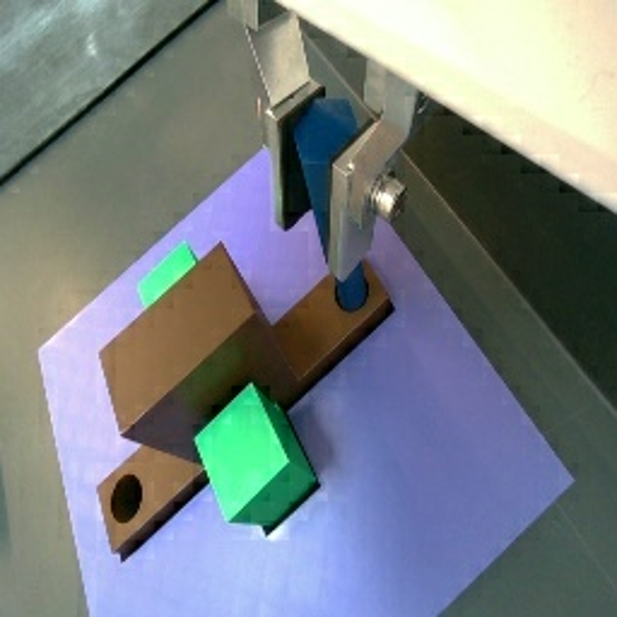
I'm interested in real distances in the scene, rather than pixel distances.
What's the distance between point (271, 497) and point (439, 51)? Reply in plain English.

The direct distance between point (271, 497) and point (439, 51) works out to 5.4 inches.

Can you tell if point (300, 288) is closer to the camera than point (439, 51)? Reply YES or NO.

NO.

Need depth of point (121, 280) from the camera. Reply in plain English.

The distance between the lens and point (121, 280) is 10.3 inches.

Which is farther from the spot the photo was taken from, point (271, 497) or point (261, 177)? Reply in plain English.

Comparing point (261, 177) and point (271, 497), the more distant object is point (261, 177).

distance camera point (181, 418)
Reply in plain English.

The depth of point (181, 418) is 6.0 inches.

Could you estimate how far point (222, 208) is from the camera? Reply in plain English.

From where the picture was taken, point (222, 208) is about 10.3 inches away.

